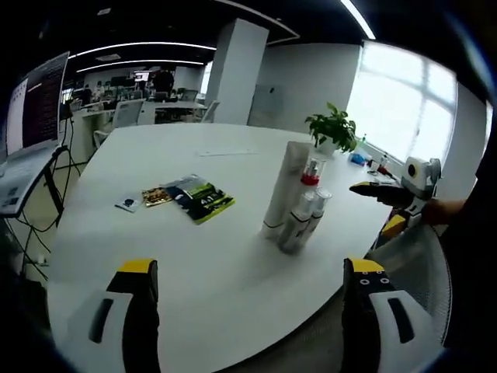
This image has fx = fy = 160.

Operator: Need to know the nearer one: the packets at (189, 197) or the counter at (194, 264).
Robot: The counter
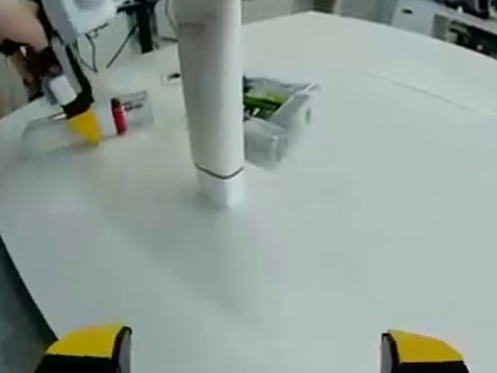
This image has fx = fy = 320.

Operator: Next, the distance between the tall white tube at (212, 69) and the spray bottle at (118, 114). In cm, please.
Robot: Approx. 21.2 centimeters
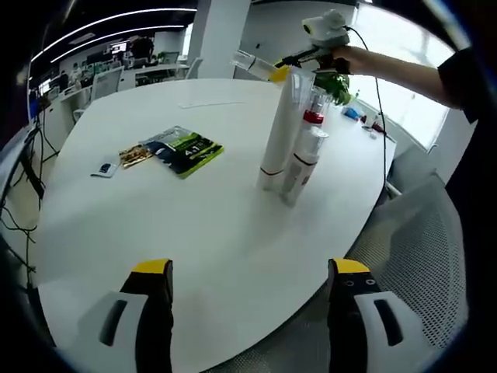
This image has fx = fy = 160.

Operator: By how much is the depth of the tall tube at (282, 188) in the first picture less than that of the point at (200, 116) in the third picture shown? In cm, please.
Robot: 18.7 centimeters
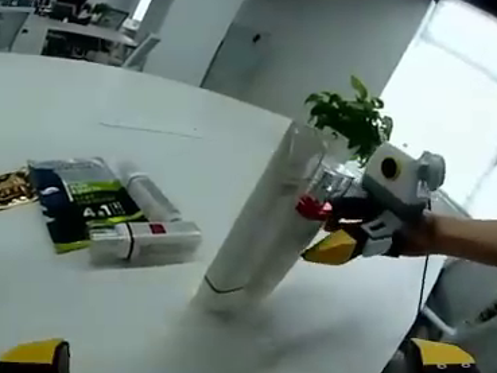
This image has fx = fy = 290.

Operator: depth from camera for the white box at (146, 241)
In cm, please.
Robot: Approx. 25.6 centimeters
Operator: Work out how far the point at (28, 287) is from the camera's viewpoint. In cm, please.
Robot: Approx. 17.2 centimeters
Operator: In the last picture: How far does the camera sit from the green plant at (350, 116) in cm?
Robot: Approx. 99.1 centimeters
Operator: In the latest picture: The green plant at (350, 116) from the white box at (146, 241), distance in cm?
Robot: Approx. 93.1 centimeters
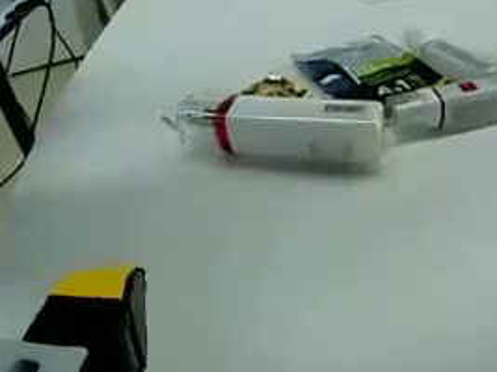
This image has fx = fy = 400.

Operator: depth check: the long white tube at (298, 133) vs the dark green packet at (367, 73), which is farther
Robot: The dark green packet
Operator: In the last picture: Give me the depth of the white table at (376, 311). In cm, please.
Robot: Approx. 20.5 centimeters
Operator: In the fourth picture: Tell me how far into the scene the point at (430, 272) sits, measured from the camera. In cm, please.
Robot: Approx. 65.8 centimeters
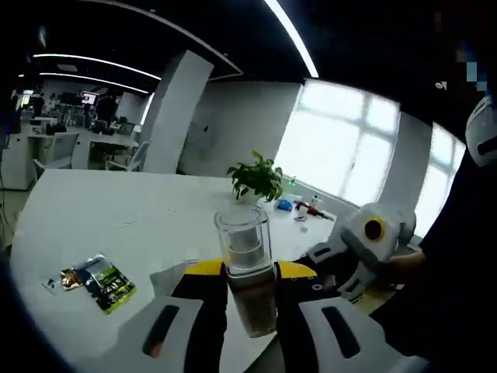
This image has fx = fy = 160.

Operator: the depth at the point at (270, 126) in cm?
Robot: Approx. 270.4 centimeters
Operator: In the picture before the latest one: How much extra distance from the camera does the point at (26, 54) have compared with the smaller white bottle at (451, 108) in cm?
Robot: Approx. 212.7 centimeters
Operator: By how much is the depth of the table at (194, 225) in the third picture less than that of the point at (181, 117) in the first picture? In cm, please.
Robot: 279.6 centimeters
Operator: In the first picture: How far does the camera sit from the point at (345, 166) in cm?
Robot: Approx. 92.9 centimeters
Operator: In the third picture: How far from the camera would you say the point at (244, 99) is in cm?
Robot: Approx. 64.3 centimeters
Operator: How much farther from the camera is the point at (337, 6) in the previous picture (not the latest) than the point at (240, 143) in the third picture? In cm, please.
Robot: 18.0 centimeters
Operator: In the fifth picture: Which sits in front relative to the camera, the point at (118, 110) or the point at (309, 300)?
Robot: The point at (309, 300)
